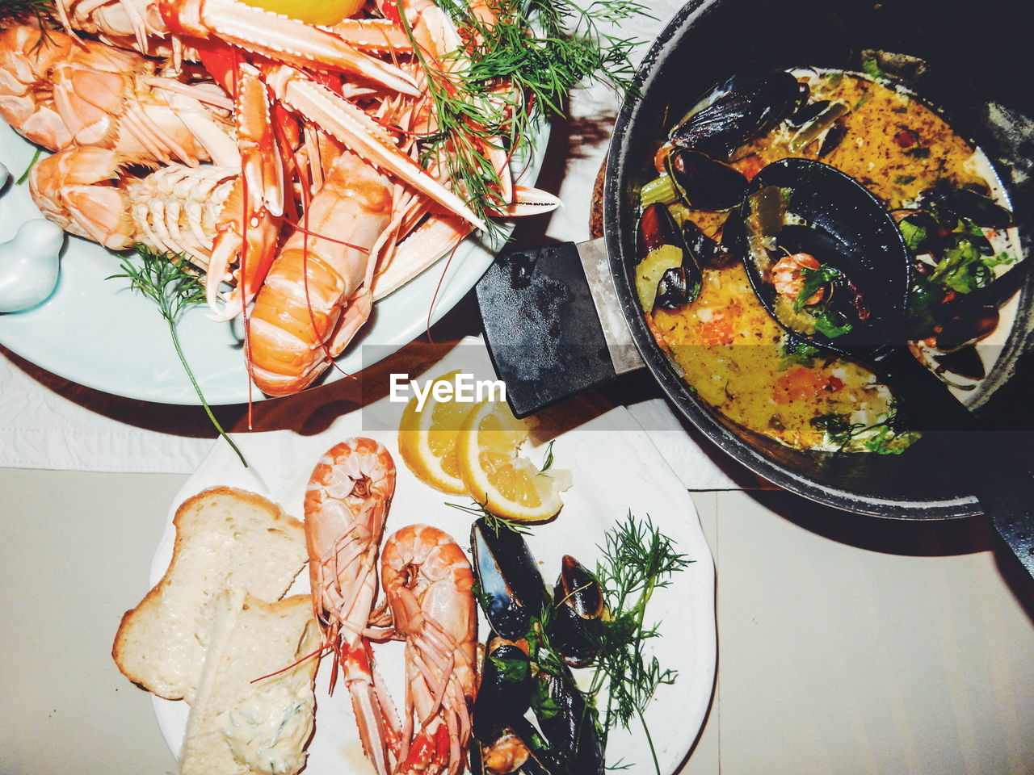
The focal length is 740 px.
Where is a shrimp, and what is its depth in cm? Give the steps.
Position in the image: (321, 279)
Endpoints: (271, 393), (368, 165)
Apparent size = √((368 - 271)² + (393 - 165)²) = 248 px
True size ≈ 9.5 cm
Distance = focal length · true size / apparent size = 740 · 9.5 / 248 = 28.3 cm
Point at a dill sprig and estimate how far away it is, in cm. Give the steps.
Position in the image: (170, 303)
Endpoints: (144, 246), (245, 467)
Apparent size = √((245 - 144)² + (467 - 246)²) = 243 px
True size ≈ 9.8 cm
Distance = focal length · true size / apparent size = 740 · 9.8 / 243 = 29.8 cm
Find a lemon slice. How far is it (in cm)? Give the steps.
Position in the image: (433, 439)
Endpoints: (435, 379), (435, 489)
Apparent size = 489 - 379 = 110 px
True size ≈ 5.2 cm
Distance = focal length · true size / apparent size = 740 · 5.2 / 110 = 35.0 cm
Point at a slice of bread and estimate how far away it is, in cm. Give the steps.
Position in the image: (200, 582)
Endpoints: (135, 681), (269, 501)
Apparent size = √((269 - 135)² + (681 - 501)²) = 224 px
True size ≈ 10.8 cm
Distance = focal length · true size / apparent size = 740 · 10.8 / 224 = 35.7 cm
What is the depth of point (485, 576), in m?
0.349
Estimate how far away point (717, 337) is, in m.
0.338
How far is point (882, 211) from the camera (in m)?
0.344
